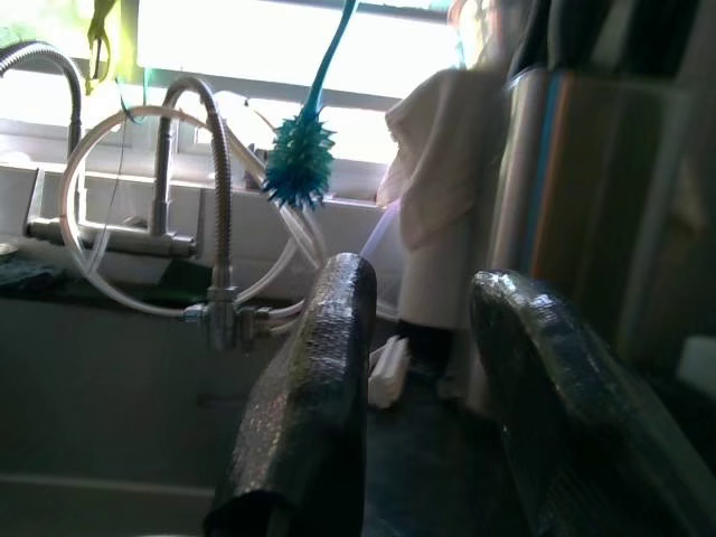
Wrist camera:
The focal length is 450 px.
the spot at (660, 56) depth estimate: 29 cm
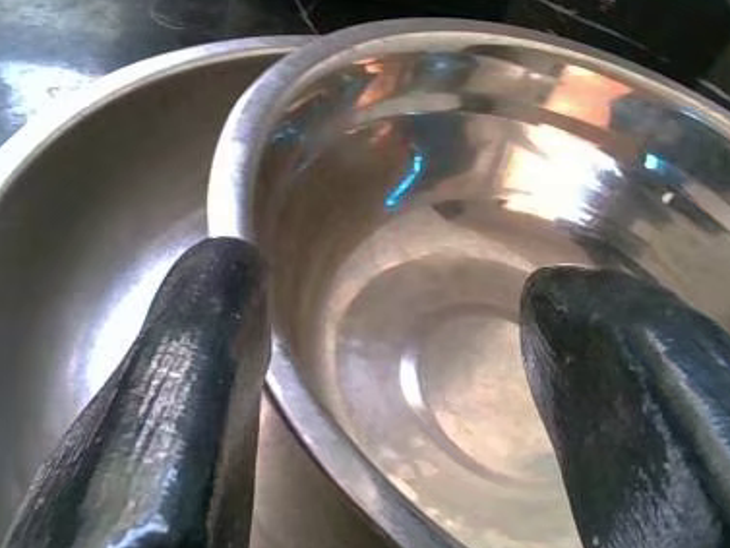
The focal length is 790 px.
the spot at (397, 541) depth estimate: 9 cm
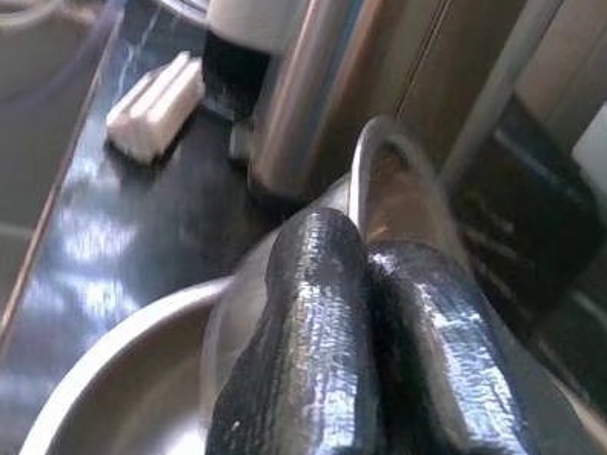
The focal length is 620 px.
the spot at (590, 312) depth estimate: 35 cm
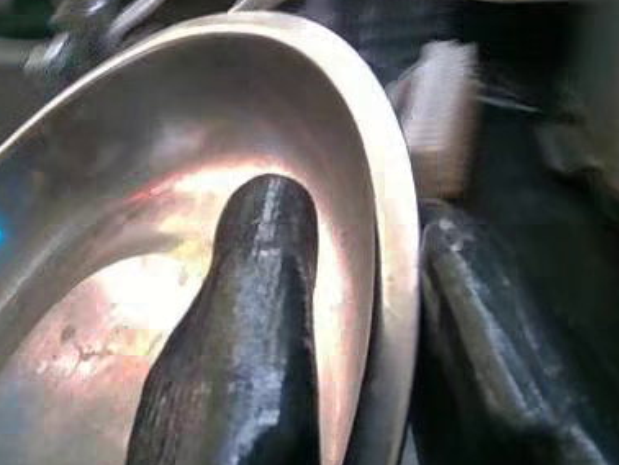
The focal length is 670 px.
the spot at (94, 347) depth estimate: 17 cm
